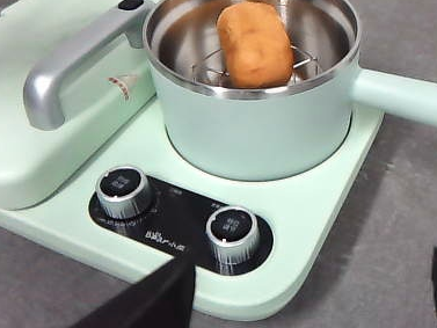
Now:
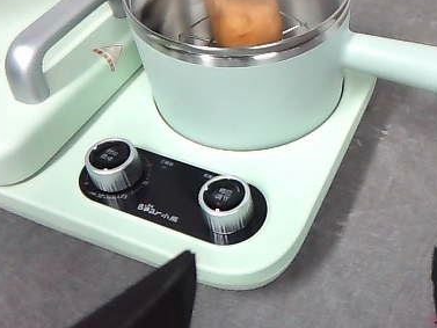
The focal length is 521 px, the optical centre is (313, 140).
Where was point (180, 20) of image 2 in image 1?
[194, 52]
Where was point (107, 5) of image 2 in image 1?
[124, 36]
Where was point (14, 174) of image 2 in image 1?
[25, 198]
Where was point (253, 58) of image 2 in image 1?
[264, 92]
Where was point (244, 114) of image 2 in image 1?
[253, 145]
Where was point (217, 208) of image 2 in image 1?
[224, 238]
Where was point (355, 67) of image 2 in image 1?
[364, 102]
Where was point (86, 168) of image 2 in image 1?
[96, 195]
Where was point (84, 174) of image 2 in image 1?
[94, 200]
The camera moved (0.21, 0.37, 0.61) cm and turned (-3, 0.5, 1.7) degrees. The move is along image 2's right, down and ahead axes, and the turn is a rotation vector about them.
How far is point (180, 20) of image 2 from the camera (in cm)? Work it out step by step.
In image 1: (194, 52)
Lens distortion: small
With the camera's turn undone = (194, 52) rotated by (3, -0.5, -1.7) degrees = (185, 27)
Disparity in y = 27 - 20 = 7 px, too small to triangulate
Depth ≈ 39.5 cm
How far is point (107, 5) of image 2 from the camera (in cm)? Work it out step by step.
In image 1: (124, 36)
Lens distortion: small
With the camera's turn undone = (124, 36) rotated by (3, -0.5, -1.7) degrees = (113, 13)
Disparity in y = 13 - 5 = 8 px, too small to triangulate
Depth ≈ 41.5 cm
